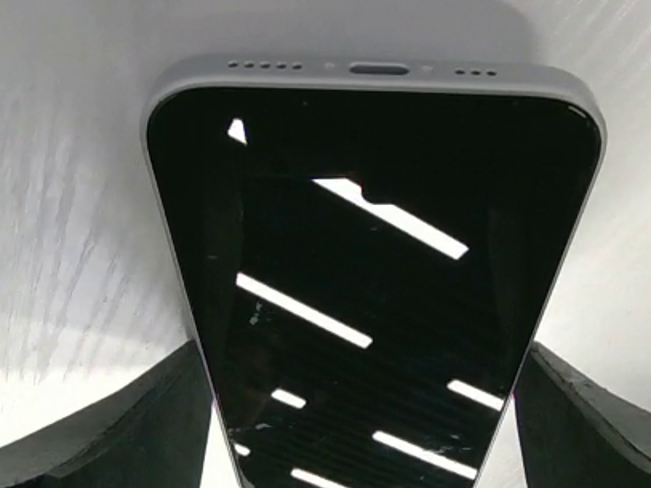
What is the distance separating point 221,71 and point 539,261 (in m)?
0.060

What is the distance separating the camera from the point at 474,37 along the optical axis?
0.095 metres

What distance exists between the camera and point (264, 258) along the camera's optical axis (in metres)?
0.108

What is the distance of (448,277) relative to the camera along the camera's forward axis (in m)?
0.110

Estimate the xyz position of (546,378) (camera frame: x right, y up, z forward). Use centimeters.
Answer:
(4.2, -2.6, 11.7)

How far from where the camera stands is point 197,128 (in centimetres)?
9.1

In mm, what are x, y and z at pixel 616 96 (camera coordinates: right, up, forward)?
(50, 25, 106)

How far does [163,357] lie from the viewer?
14.3 cm

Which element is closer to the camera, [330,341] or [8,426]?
[330,341]

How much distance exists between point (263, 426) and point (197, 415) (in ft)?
0.071

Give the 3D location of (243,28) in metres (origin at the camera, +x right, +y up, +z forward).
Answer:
(-0.011, 0.030, 0.090)

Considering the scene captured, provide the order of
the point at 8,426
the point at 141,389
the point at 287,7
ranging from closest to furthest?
the point at 287,7
the point at 141,389
the point at 8,426

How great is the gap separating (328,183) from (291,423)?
7.2cm

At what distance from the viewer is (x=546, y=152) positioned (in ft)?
0.295

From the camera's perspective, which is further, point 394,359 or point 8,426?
point 8,426

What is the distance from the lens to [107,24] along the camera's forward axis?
0.087 metres

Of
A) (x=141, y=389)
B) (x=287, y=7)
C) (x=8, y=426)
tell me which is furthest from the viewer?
(x=8, y=426)

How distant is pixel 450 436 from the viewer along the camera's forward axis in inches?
5.95

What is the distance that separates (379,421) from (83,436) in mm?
74

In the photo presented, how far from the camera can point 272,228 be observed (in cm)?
10.3

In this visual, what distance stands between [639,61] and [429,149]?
4.2 cm

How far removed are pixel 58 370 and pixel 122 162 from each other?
62 mm

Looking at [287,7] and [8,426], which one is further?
[8,426]
